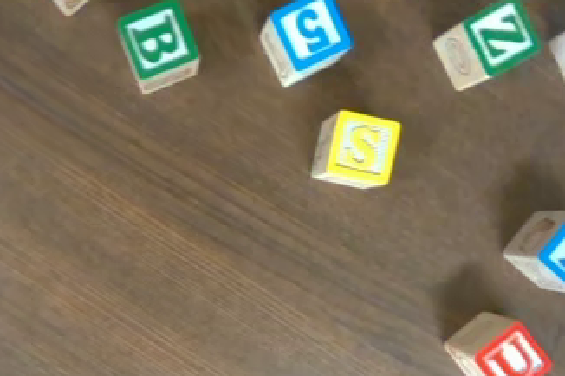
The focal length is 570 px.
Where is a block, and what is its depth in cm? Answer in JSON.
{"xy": [304, 37], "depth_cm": 26.0}
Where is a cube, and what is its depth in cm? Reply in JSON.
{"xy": [562, 250], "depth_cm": 27.2}
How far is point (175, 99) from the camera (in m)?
0.291
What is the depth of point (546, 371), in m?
0.277
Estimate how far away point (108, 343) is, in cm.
29.8
